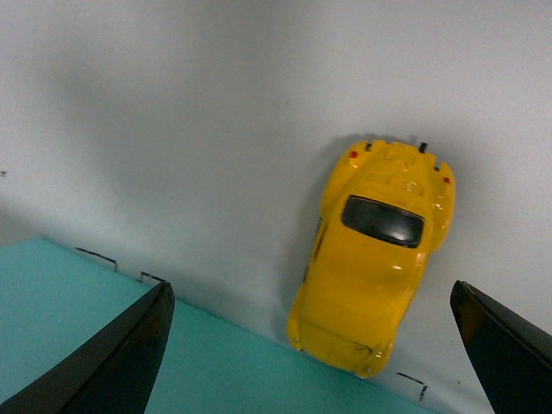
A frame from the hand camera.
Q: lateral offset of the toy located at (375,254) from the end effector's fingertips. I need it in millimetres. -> 23 to the right
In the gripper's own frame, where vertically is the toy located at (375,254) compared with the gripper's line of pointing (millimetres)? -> 4 up
